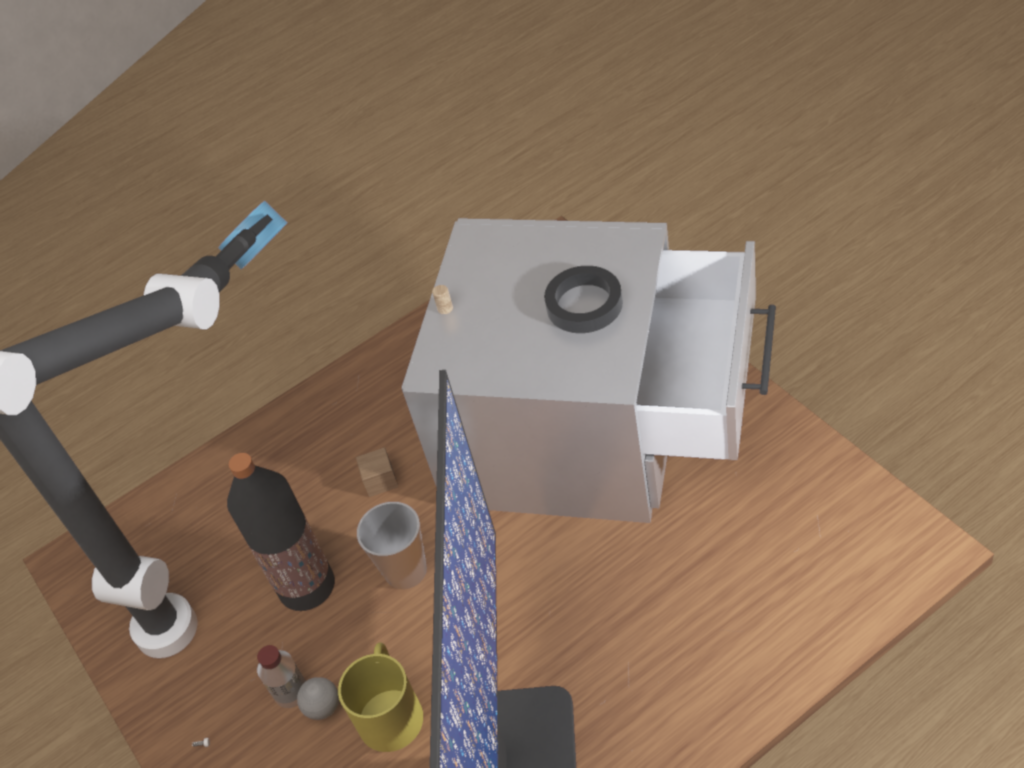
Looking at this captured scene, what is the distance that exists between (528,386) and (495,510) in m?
0.29

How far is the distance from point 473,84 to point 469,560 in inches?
107.19

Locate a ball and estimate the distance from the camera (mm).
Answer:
(318, 698), 1725 mm

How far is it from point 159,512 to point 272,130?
2.19 metres

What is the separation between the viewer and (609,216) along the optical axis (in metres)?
3.50

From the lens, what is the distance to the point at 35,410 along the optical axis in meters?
1.51

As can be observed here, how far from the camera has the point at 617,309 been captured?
1767 mm

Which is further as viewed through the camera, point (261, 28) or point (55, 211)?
point (261, 28)

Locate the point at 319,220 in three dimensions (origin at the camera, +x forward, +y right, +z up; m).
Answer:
(3.676, -0.552, 0.469)

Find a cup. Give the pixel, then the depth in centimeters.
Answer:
(390, 537), 188.4 centimeters

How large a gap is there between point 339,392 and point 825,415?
129.8 cm

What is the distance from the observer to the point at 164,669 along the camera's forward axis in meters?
1.85

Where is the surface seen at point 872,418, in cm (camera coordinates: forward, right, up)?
(292.9, 82.4, -7.9)

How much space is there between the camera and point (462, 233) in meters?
1.94

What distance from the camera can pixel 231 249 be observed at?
185.0 centimetres

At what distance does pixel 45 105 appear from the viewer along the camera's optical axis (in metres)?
4.10

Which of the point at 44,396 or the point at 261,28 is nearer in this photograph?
the point at 44,396

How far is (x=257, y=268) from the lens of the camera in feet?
11.77

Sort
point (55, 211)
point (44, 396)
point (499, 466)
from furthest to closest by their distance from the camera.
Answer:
point (55, 211) → point (44, 396) → point (499, 466)
